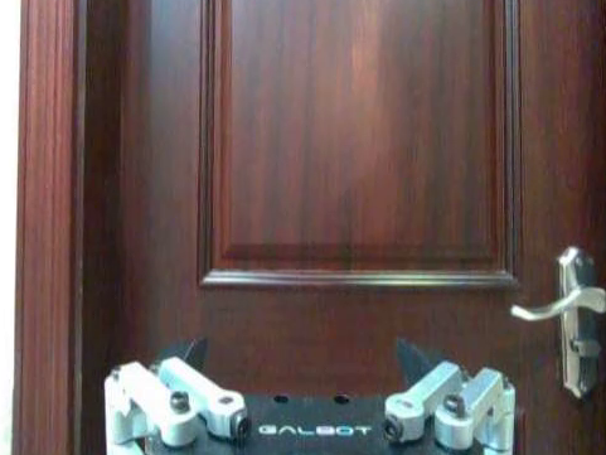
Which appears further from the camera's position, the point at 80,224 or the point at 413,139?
the point at 413,139

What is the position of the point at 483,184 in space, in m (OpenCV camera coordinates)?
(0.225, -0.041, 0.524)

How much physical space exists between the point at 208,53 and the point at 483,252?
0.400m

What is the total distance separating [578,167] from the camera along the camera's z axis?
521 mm

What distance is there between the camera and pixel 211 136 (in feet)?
1.738

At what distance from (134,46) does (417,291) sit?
0.439m

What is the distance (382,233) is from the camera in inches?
20.71

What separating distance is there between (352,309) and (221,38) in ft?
1.030

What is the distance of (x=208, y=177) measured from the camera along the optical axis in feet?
1.735

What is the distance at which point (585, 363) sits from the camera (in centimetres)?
50.4

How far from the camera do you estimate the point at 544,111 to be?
52.3 centimetres

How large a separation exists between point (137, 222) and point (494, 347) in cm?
46.5

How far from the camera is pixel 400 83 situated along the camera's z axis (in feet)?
1.732

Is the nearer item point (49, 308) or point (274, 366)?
point (49, 308)

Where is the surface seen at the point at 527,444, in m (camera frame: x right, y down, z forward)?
(0.270, 0.196, 0.512)

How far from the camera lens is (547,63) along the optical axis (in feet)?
1.720

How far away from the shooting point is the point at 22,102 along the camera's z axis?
1.370 ft

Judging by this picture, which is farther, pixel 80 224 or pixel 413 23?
pixel 413 23

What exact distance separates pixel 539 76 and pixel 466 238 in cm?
17.9

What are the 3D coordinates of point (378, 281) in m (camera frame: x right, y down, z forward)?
(0.094, 0.051, 0.523)

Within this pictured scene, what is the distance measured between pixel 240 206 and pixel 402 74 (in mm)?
244
